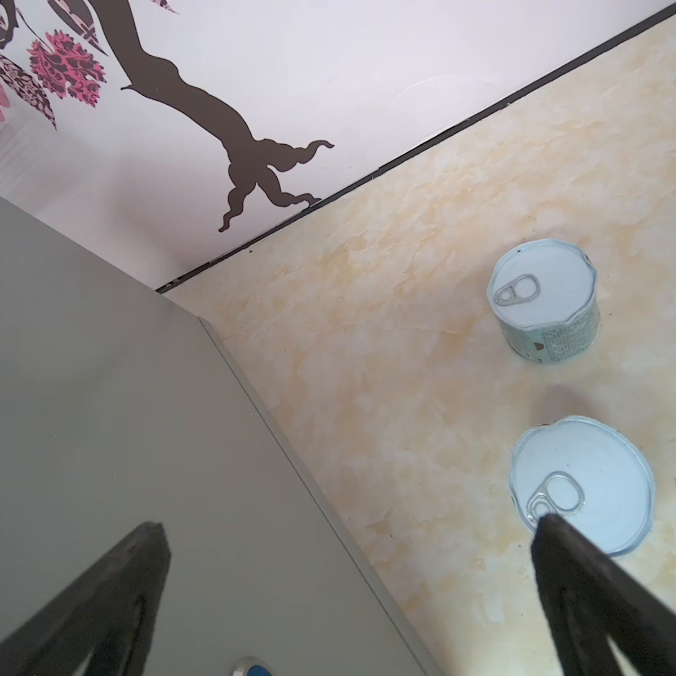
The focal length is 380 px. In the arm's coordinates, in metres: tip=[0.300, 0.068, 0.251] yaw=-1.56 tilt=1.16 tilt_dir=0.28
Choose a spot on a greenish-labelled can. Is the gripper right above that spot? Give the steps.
Greenish-labelled can: pixel (542, 289)
Going straight down, the gripper lands at: (526, 580)
Offset right in the image ≈ 0.068 m
Offset up in the image ≈ 0.165 m
Image right, in the arm's axes = (cos(yaw), sin(yaw)) = (cos(-1.56), sin(-1.56)) = (0.011, -1.000)
Image up, in the arm's axes = (-sin(yaw), cos(yaw)) = (1.000, 0.011)
Move = offset right · image right + offset up · image up = 0.068 · (0.011, -1.000) + 0.165 · (1.000, 0.011) = (0.166, -0.066) m
New position = tip + move = (0.300, 0.068) + (0.166, -0.066) = (0.466, 0.002) m
Length of the move = √(0.166² + (-0.066)²) = 0.179 m
Lined up (within 0.02 m)? 0.179 ≥ 0.02, so no
